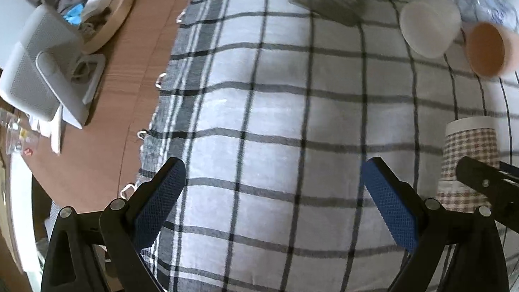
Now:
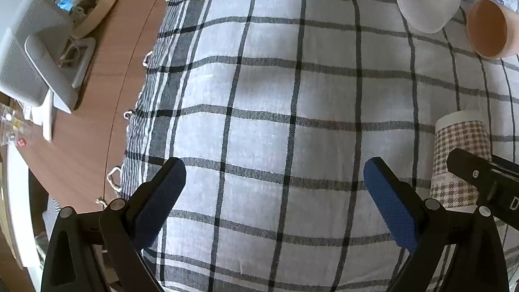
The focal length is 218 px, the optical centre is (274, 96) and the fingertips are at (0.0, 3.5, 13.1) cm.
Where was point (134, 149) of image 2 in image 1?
[149, 168]
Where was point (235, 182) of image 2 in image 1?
[249, 200]
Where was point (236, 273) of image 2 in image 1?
[248, 284]
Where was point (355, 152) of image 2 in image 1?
[360, 173]
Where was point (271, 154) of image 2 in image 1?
[283, 175]
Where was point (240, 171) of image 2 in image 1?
[254, 191]
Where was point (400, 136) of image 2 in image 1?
[402, 157]
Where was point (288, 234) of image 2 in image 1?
[298, 248]
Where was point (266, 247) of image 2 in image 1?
[278, 260]
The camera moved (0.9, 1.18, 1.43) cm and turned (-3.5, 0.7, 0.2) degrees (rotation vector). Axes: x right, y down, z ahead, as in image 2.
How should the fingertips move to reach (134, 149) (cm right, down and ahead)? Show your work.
Match in image 1: (149, 168)
Lens distortion: too large to triangulate
Depth ~ 20.6 cm
Right of the camera ~ -16.0 cm
Down from the camera ~ 6.0 cm
Offset = (right, down, depth) - fingertips = (-16.0, 6.0, 20.6) - (0.0, 3.5, 13.1) = (-16.0, 2.5, 7.5) cm
Is that point where the fingertips would close? no
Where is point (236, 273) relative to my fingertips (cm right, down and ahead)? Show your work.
Match in image 1: (248, 284)
Lens distortion: too large to triangulate
Depth ~ 15.2 cm
Right of the camera ~ -3.6 cm
Down from the camera ~ 16.6 cm
Offset = (right, down, depth) - fingertips = (-3.6, 16.6, 15.2) - (0.0, 3.5, 13.1) = (-3.6, 13.1, 2.1) cm
Is that point where the fingertips would close? no
